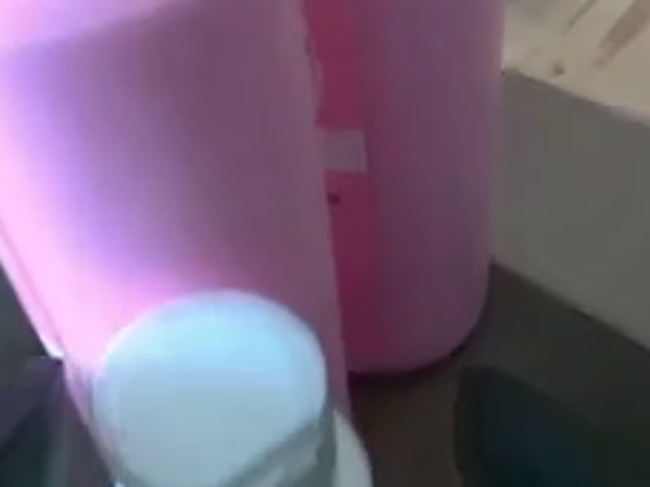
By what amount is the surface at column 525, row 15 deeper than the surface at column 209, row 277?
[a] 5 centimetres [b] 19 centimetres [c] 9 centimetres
[b] 19 centimetres

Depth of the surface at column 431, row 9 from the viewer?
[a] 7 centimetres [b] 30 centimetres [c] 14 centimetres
[c] 14 centimetres

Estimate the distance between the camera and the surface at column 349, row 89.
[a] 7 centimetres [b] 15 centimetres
[b] 15 centimetres

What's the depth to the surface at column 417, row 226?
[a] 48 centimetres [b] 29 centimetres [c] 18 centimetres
[c] 18 centimetres

